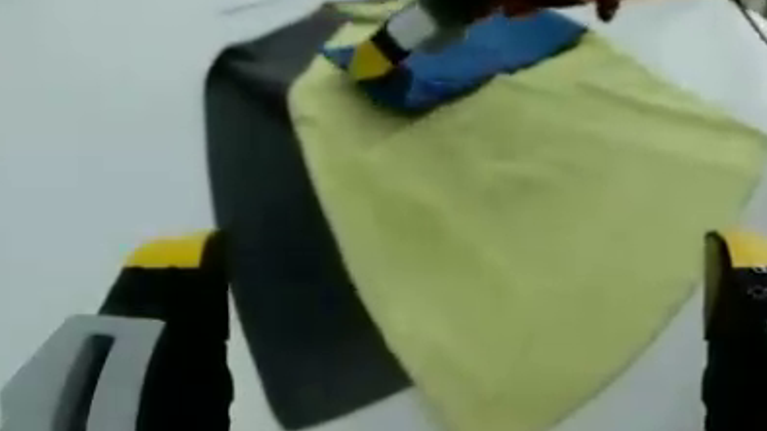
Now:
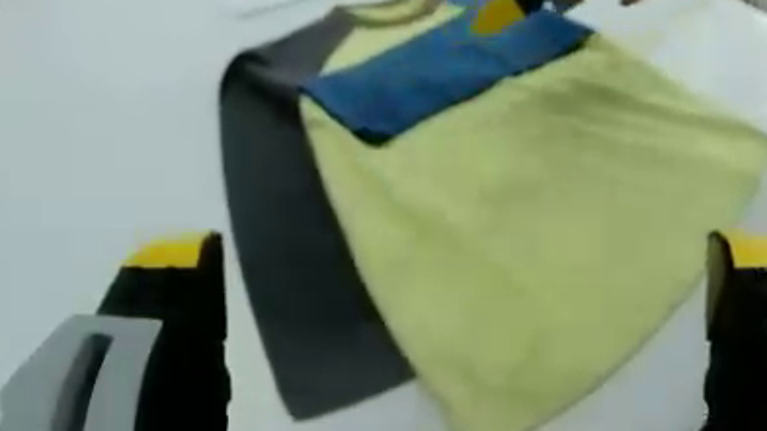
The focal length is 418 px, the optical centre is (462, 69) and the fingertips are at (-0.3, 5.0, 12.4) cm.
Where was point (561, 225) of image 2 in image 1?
[556, 226]
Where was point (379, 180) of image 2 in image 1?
[370, 179]
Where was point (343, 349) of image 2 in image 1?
[336, 355]
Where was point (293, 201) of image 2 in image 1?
[281, 201]
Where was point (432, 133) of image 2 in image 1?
[423, 131]
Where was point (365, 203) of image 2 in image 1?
[356, 203]
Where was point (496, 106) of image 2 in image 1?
[488, 104]
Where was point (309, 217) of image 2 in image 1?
[297, 217]
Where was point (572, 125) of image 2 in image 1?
[566, 124]
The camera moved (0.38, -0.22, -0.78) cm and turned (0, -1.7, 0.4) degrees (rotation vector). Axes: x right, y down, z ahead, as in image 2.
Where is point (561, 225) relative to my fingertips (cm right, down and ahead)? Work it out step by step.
In image 1: (556, 226)
Lens distortion: small
Corrected for the turn = (556, 226) rotated by (0, 1.7, -0.4) degrees = (570, 226)
Disparity in x = 570 - 561 = 9 px, too small to triangulate
Depth ~ 25.4 cm
Right of the camera ~ 6.4 cm
Down from the camera ~ 10.2 cm
Offset = (right, down, depth) - fingertips = (6.4, 10.2, 25.4) - (-0.3, 5.0, 12.4) = (6.7, 5.2, 13.0) cm
Between the fingers? no
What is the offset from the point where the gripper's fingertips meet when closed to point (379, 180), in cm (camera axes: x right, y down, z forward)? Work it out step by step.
In image 1: (370, 179)
Lens distortion: small
Corrected for the turn = (370, 179) rotated by (0, 1.7, -0.4) degrees = (384, 179)
Disparity in x = 384 - 379 = 5 px, too small to triangulate
Depth ~ 27.1 cm
Right of the camera ~ -5.6 cm
Down from the camera ~ 7.5 cm
Offset = (right, down, depth) - fingertips = (-5.6, 7.5, 27.1) - (-0.3, 5.0, 12.4) = (-5.3, 2.5, 14.7) cm
Between the fingers? no
